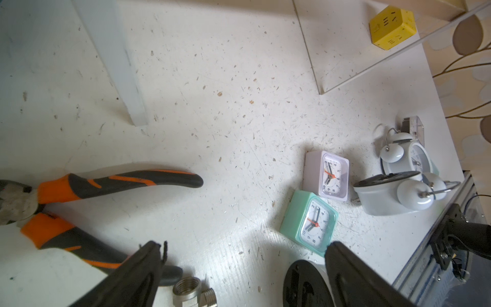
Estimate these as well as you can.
Query: I need to line up with the mint clock @ column 309, row 221. How far sideways? Give it in m.
Result: Right 0.080 meters
Query: Along the approach direction, how far is the mint clock @ column 309, row 221 past the fingertips? Give it in m.
Result: 0.089 meters
